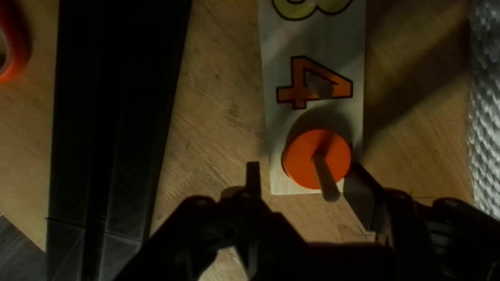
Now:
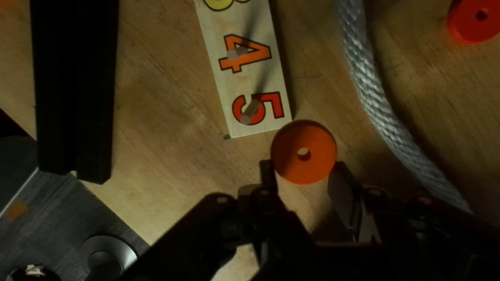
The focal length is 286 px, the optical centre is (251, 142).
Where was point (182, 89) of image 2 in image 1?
hidden
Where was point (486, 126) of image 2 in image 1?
out of view
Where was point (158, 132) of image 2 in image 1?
hidden
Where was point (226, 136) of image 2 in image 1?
hidden
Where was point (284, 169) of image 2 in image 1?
moved
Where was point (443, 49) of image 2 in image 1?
out of view
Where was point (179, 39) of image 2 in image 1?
[251, 143]
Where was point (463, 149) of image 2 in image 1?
out of view
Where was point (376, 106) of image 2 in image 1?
out of view
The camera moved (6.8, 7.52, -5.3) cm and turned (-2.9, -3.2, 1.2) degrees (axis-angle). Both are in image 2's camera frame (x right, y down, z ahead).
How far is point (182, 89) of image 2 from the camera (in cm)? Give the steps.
In image 1: hidden, so can't triangulate
Depth by eye ≈ 24.7 cm
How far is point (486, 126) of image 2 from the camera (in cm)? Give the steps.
In image 1: out of view, so can't triangulate
Depth by eye ≈ 22.3 cm
